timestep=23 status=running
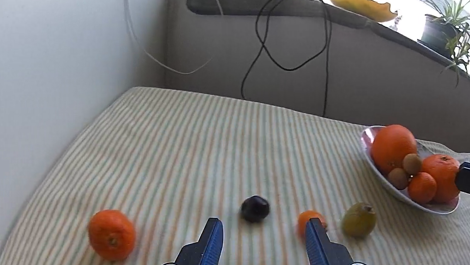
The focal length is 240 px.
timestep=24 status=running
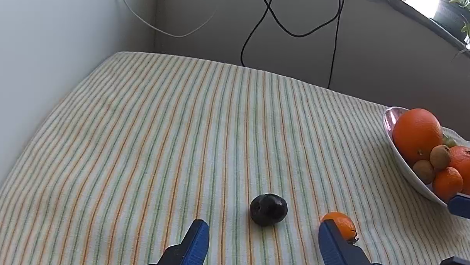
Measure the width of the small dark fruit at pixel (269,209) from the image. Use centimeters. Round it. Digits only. 3
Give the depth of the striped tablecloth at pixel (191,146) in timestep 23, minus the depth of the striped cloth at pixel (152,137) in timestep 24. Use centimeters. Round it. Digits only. 8
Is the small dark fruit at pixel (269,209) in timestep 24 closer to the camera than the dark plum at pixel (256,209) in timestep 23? yes
